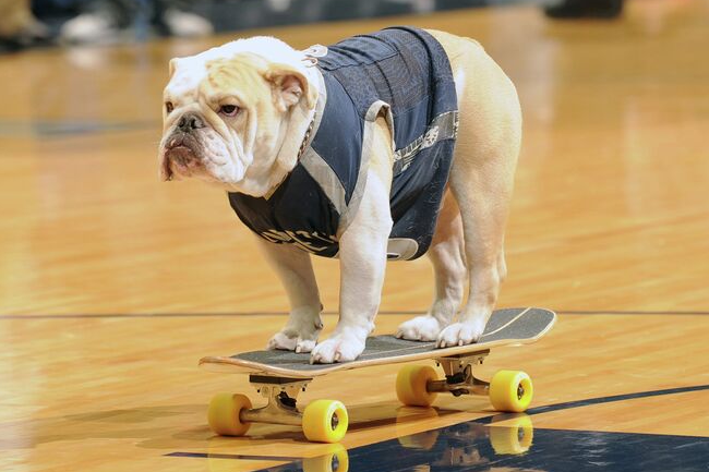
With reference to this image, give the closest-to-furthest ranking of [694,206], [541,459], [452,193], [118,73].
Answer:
[541,459]
[452,193]
[694,206]
[118,73]

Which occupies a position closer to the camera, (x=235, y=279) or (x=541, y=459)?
(x=541, y=459)

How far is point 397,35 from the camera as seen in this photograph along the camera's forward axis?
830 cm

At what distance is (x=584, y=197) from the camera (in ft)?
48.5

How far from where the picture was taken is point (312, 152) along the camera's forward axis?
760 centimetres

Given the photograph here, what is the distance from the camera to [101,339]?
10100mm

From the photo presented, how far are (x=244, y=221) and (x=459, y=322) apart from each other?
76 centimetres

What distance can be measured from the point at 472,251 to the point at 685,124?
35.9 ft

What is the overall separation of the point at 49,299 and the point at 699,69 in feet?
46.7

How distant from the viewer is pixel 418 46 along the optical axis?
8263 millimetres

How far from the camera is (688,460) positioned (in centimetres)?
705

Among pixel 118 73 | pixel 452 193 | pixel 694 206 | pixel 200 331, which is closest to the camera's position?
pixel 452 193

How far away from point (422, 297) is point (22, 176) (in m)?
6.24

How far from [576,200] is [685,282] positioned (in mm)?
3583

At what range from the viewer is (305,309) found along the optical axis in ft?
27.1

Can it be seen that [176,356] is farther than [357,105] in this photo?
Yes

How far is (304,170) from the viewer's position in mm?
7582

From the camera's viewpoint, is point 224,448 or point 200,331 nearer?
point 224,448

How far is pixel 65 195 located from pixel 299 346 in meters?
7.77

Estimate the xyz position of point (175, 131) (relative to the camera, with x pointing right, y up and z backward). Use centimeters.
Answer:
(-36, 21, -742)

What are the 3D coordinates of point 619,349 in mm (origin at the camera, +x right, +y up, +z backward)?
(672, -288, -9329)

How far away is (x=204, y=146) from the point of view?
7310mm

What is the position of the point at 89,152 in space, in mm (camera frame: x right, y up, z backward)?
(-1337, 425, -18549)
